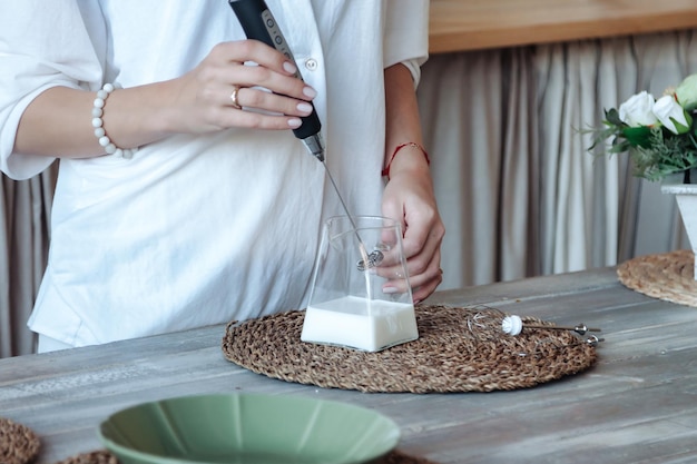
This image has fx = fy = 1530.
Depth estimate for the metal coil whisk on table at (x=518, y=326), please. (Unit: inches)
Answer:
Approx. 56.6 in.
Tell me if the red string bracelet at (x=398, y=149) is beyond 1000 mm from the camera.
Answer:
Yes.
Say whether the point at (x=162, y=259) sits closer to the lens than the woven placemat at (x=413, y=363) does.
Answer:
No.
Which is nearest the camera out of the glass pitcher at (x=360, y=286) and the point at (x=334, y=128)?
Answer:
The glass pitcher at (x=360, y=286).
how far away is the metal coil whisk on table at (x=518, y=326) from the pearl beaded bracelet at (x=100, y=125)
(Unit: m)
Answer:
Approx. 0.465 m.
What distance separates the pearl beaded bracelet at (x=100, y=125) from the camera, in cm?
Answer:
Approx. 154.2 cm.
